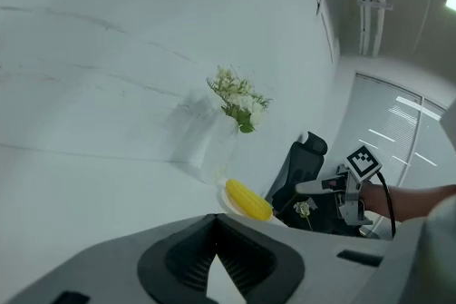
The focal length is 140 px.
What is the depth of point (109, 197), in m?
0.210
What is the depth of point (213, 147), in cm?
38.3
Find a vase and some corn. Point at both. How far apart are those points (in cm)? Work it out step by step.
Vase: pixel (222, 138), depth ≈ 36.8 cm
Corn: pixel (252, 204), depth ≈ 31.0 cm
Difference in the image plane ≈ 17.7 cm
Depth difference = 36.8 − 31.0 = 5.8 cm
Straight-line distance = √(difference in the image plane² + depth difference²) = √(17.7² + 5.8²) = 18.6 cm
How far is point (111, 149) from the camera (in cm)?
31.6
